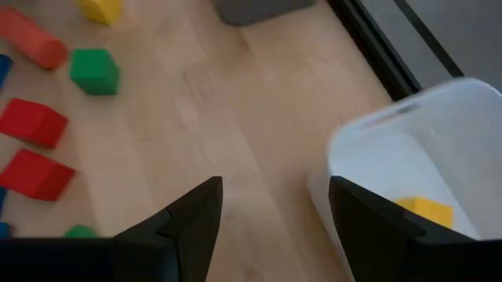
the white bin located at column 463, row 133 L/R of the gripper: Right
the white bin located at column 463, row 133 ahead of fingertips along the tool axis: 9 centimeters
